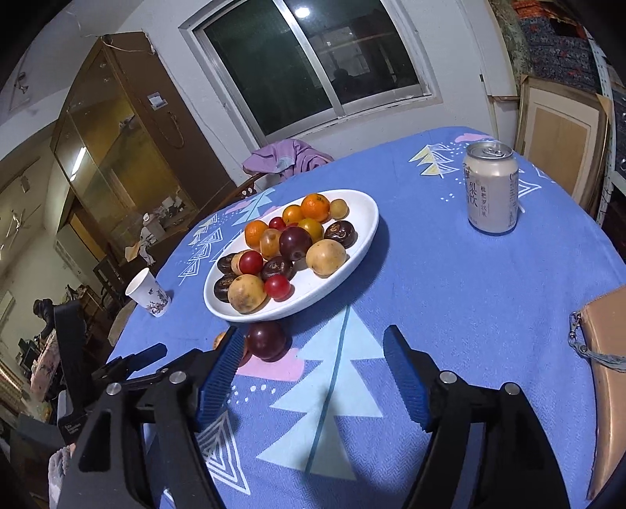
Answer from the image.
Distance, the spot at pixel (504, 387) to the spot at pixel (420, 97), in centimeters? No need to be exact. 145 cm
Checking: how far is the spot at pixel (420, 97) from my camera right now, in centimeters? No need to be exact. 100 cm
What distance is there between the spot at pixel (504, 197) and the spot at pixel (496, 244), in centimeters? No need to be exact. 5 cm
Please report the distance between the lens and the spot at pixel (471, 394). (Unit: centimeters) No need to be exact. 6 cm
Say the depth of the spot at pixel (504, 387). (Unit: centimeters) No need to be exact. 6 cm
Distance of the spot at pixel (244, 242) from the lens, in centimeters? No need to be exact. 40 cm
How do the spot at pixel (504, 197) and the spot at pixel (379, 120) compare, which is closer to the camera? the spot at pixel (504, 197)
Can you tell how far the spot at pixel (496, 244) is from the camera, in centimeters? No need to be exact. 20 cm
